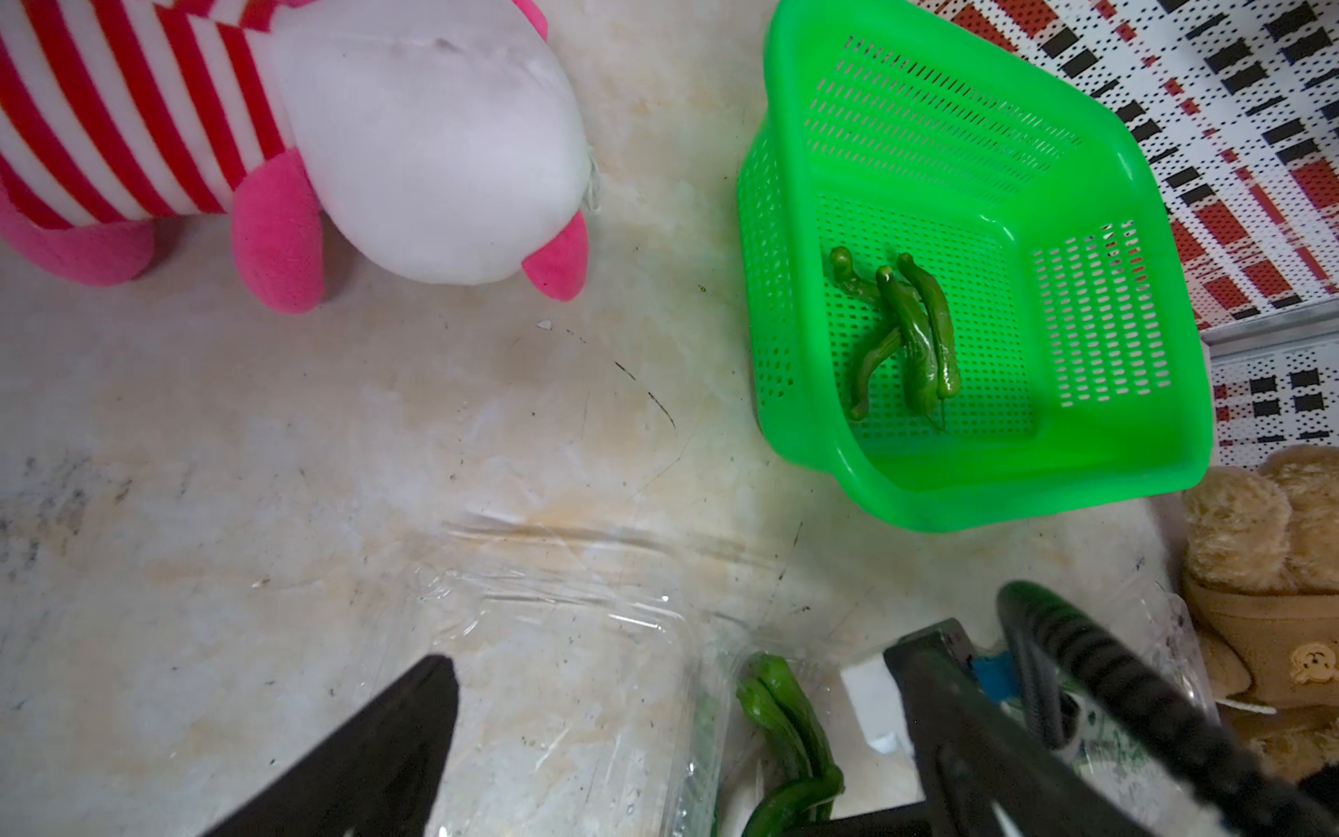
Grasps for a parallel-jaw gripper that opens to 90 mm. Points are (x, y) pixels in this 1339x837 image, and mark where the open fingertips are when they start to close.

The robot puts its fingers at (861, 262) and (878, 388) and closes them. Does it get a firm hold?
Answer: Yes

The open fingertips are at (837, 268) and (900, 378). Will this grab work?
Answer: No

